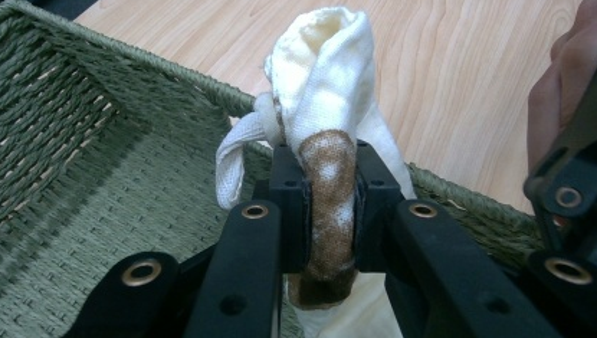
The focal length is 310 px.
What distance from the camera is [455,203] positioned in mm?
121

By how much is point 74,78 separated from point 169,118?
86 millimetres

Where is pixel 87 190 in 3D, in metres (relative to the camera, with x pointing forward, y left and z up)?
(0.253, 0.173, -0.018)

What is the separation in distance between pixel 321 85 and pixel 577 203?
78mm

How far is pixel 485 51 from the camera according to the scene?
311mm

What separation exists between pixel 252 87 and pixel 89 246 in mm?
191

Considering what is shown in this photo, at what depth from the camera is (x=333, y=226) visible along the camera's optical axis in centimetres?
8.5

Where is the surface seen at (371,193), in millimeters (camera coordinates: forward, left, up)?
(80, -19, -6)

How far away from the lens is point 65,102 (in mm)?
239

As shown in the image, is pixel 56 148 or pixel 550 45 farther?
pixel 550 45

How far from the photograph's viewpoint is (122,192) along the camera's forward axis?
0.825 feet

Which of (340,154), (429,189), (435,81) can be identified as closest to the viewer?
(340,154)

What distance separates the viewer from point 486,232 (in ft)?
0.40

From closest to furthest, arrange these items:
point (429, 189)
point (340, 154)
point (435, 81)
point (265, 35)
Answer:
point (340, 154)
point (429, 189)
point (435, 81)
point (265, 35)

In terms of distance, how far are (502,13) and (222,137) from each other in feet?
1.10

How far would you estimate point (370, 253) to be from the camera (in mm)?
85

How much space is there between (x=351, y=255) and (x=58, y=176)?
0.28 m

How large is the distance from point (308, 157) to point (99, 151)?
25.1cm

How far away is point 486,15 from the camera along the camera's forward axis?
13.15 inches

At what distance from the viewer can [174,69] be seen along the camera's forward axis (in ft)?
0.50

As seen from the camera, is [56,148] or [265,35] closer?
[56,148]

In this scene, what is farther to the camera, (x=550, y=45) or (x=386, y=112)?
(x=550, y=45)

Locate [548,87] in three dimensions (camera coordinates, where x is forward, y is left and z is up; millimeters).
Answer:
(120, -97, 32)
